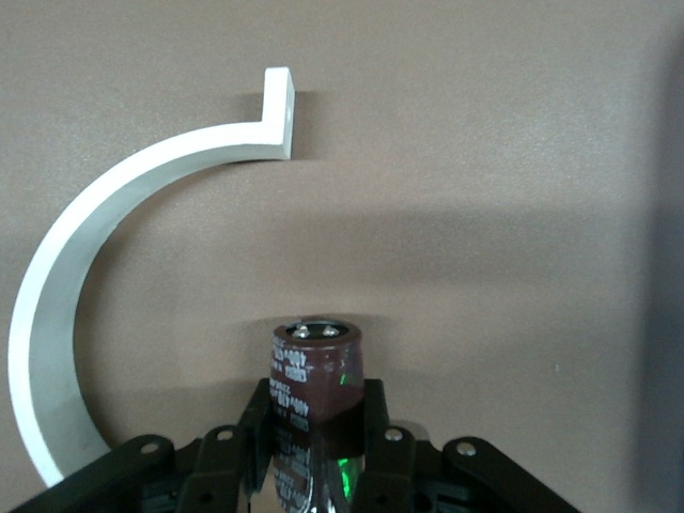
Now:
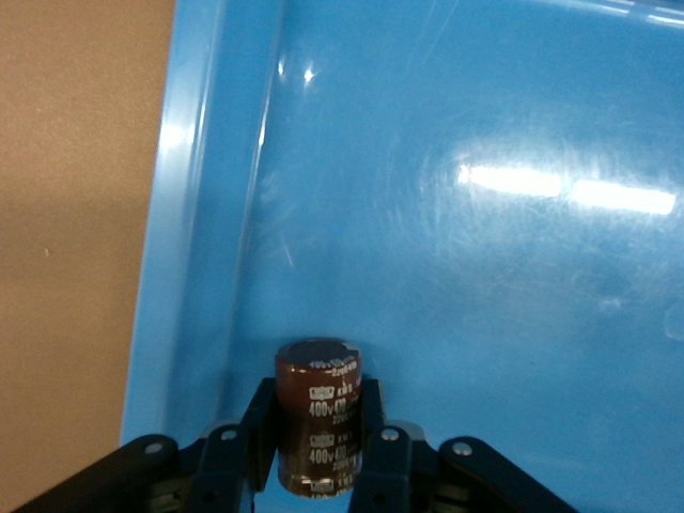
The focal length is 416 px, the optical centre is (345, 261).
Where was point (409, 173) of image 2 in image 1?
out of view
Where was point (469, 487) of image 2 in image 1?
on the gripper
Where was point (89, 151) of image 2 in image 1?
[590, 272]
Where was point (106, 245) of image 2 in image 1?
[609, 350]
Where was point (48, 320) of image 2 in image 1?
[561, 426]
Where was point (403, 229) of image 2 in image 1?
out of view
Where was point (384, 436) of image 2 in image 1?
on the gripper
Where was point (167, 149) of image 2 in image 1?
out of view
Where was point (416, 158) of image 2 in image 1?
out of view
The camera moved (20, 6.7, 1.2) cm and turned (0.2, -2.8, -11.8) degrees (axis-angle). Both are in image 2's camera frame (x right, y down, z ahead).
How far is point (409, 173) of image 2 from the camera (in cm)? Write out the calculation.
In image 1: out of view, so can't triangulate
Estimated depth ≈ 15.1 cm
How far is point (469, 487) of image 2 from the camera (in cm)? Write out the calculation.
In image 1: it moves with the camera, so can't triangulate
Estimated depth ≈ 9.9 cm
